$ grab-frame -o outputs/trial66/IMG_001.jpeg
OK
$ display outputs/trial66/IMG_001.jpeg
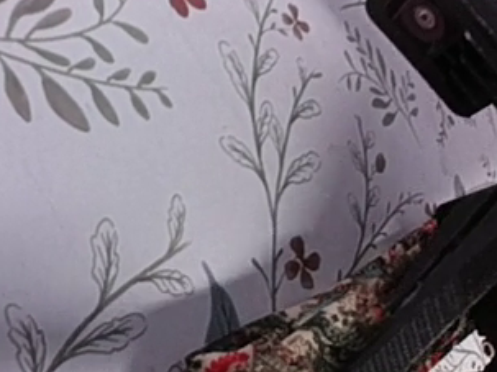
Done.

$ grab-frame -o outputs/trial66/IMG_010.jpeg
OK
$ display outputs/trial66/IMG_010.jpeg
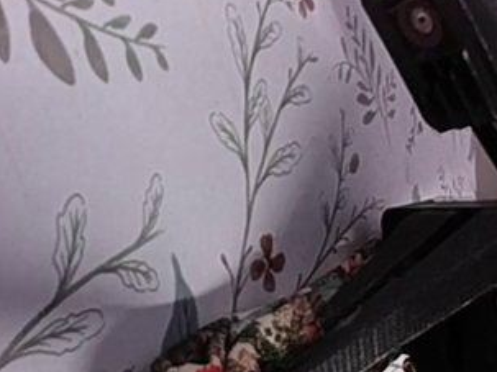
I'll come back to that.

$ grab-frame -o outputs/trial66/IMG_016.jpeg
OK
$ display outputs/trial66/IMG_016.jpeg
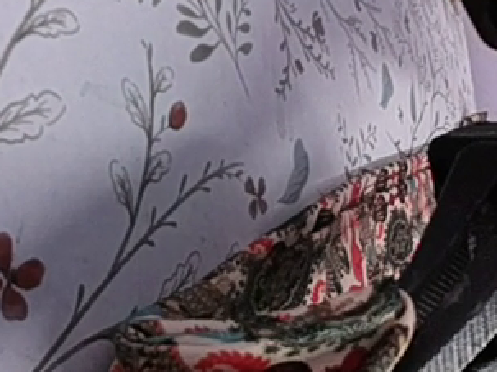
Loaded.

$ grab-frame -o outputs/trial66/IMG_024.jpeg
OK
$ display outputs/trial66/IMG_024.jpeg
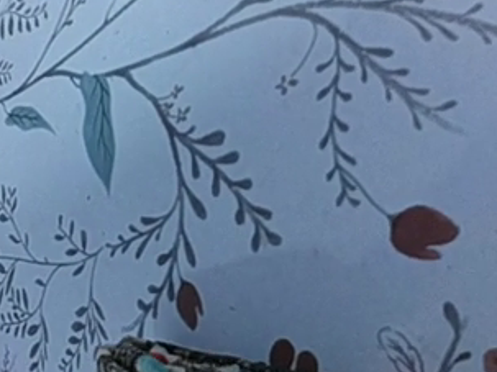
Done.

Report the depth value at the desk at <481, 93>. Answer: It's about 8.4 cm away.
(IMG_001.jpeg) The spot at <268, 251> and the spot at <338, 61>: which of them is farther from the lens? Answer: That's the spot at <338, 61>.
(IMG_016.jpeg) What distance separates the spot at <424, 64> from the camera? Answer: The depth is 39.1 cm.
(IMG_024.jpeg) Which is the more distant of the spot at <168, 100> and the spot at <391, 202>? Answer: It would be the spot at <168, 100>.
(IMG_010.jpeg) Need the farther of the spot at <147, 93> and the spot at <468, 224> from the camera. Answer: I think the spot at <468, 224>.
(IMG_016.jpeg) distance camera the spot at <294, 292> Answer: It's roughly 15.0 cm from the lens.
